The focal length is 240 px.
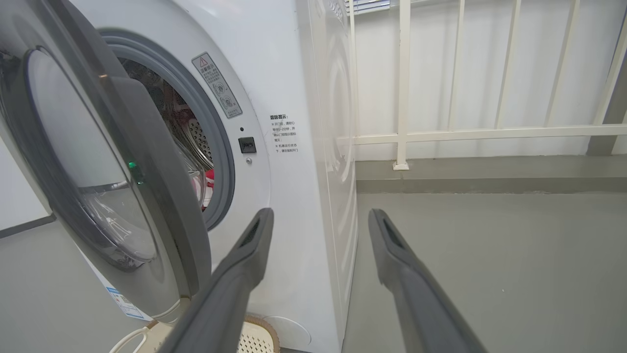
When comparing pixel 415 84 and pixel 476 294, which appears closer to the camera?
pixel 476 294

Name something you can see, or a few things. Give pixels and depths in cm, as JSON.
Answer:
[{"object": "white railing", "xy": [401, 84], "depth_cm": 107.0}, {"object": "single washing machine", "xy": [289, 195], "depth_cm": 34.1}]

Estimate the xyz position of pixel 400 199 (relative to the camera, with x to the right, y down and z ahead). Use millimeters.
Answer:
(409, 15, 1122)

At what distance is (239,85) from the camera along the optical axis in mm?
305

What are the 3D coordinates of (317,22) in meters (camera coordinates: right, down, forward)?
(0.006, -0.221, 0.301)

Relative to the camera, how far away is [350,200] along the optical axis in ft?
2.073

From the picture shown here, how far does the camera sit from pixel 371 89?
120.6cm

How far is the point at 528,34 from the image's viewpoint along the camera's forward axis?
95.3 cm

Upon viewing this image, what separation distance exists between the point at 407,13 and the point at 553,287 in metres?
1.071

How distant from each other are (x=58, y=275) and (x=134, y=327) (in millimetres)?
625

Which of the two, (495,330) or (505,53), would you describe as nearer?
(495,330)

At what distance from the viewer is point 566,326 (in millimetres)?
509

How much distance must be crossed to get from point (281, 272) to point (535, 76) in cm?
136.2

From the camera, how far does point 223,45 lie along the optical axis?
0.885ft

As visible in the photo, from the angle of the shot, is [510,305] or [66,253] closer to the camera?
[510,305]

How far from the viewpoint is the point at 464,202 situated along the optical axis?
3.375 feet

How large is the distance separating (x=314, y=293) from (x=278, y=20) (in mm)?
400

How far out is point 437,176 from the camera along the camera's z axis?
112.9cm
